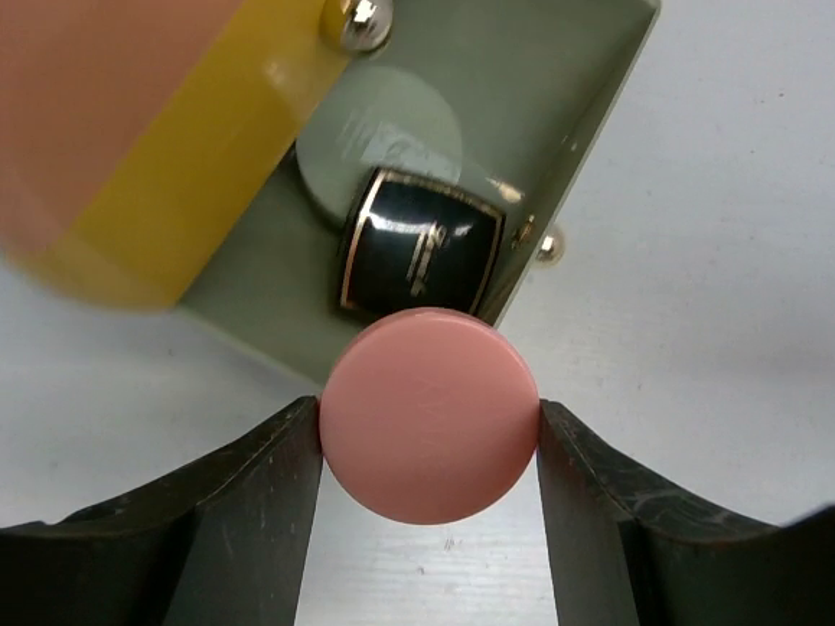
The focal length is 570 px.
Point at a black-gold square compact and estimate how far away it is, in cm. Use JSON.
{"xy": [421, 235], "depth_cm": 24.1}
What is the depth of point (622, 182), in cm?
33.5
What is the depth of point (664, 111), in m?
0.343
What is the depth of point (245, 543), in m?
0.093
